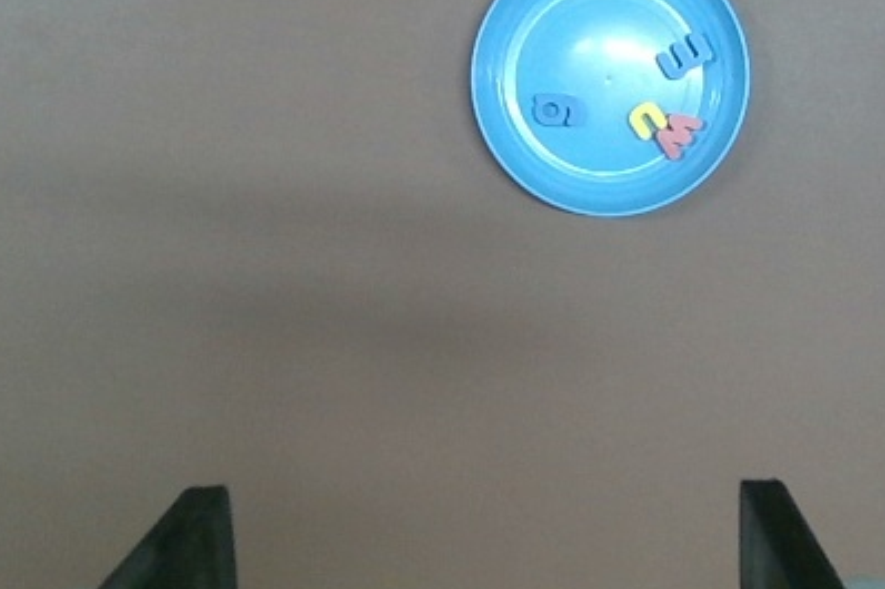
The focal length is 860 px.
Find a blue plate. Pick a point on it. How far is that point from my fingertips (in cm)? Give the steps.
Where the fingertips would meet: pixel (488, 494), depth ≈ 16.4 cm
Blue plate: pixel (612, 50), depth ≈ 62.7 cm
Ahead = object depth - fingertip depth = 62.7 - 16.4 = 46.3 cm
Right of the fingertips ≈ 6.0 cm
Down from the fingertips ≈ -15.5 cm
Total distance = sqrt(ahead^2 + right^2 + down^2) = sqrt(46.3^2 + 6.0^2 + (-15.5)^2) = 49.2 cm
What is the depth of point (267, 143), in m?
0.647
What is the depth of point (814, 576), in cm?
11.5
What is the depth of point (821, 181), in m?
0.637
